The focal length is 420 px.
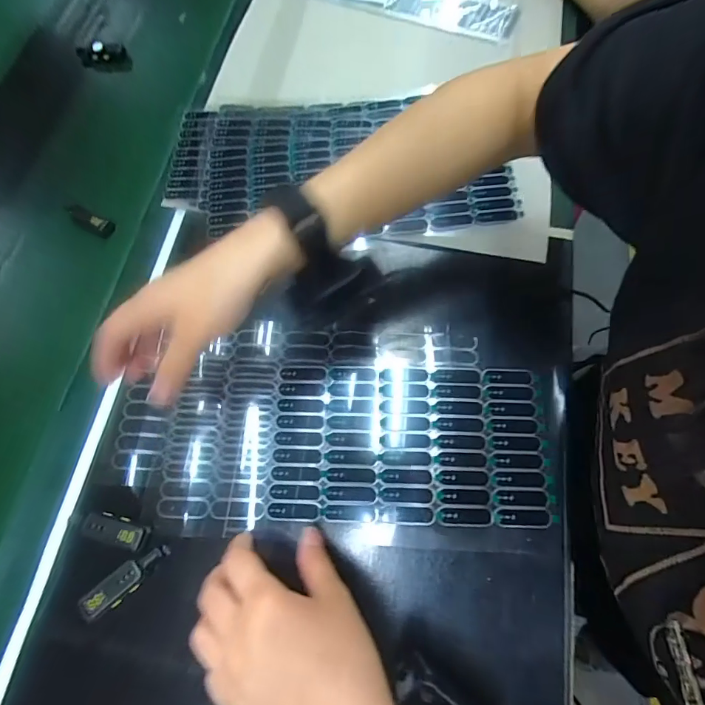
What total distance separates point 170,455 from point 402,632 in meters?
0.210

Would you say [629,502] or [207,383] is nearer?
[629,502]

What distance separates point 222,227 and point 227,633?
0.323 m

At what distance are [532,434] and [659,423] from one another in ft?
0.421

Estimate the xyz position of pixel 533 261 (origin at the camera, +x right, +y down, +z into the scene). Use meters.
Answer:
(0.163, -0.081, 0.375)

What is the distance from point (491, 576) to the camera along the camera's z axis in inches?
11.40

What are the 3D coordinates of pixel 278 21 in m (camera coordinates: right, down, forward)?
(-0.100, -0.453, 0.569)

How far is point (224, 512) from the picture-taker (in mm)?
304

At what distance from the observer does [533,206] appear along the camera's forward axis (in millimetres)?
389

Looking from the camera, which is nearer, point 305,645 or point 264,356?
point 305,645

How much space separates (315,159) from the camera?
414 mm

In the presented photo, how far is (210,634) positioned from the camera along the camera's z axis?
22.1 centimetres

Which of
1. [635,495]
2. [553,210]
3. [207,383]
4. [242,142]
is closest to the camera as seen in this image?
[635,495]

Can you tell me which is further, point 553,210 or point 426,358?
point 553,210

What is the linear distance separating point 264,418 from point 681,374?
265mm

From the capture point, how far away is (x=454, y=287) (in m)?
0.374

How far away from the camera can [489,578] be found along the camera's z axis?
0.948ft

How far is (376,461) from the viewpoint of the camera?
0.316 metres

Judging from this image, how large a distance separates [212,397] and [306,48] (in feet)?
1.765

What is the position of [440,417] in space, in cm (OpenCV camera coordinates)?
(6.9, 5.0, 32.5)

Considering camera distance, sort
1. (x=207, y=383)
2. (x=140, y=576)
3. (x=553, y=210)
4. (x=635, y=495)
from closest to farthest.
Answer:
1. (x=635, y=495)
2. (x=140, y=576)
3. (x=207, y=383)
4. (x=553, y=210)

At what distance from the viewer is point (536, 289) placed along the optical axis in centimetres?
36.8

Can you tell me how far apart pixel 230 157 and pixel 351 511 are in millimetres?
353
